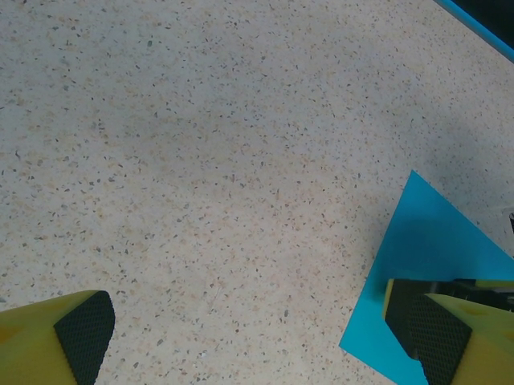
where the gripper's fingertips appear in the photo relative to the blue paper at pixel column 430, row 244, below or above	below
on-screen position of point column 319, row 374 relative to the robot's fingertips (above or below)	below
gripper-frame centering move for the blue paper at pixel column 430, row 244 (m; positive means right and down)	[0.17, 0.12]
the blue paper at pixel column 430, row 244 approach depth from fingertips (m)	0.19
